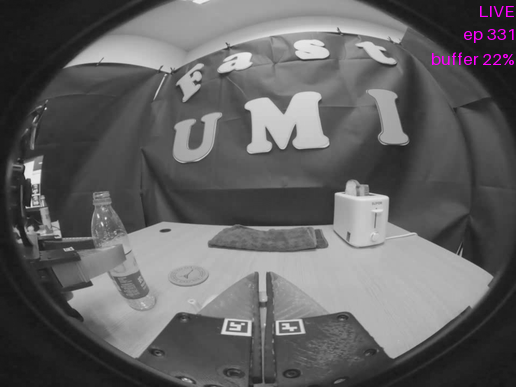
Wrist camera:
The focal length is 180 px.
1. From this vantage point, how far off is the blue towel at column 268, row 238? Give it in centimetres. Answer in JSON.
{"result_cm": 53.7}
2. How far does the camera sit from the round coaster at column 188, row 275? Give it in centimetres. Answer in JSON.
{"result_cm": 32.3}
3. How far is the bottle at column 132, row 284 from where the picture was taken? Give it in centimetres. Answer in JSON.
{"result_cm": 17.2}
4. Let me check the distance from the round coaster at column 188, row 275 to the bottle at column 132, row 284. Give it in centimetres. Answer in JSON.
{"result_cm": 16.3}
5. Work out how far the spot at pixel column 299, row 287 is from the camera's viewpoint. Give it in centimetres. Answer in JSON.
{"result_cm": 27.6}
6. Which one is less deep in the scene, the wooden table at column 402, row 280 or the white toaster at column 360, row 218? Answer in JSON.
{"result": "wooden table"}
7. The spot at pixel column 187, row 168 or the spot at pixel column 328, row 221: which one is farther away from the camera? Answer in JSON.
{"result": "spot at pixel column 187, row 168"}
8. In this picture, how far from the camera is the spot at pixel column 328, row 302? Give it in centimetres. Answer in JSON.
{"result_cm": 21.4}
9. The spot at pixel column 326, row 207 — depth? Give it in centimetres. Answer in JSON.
{"result_cm": 68.5}
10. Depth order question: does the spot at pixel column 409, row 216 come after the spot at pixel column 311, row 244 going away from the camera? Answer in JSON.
{"result": true}
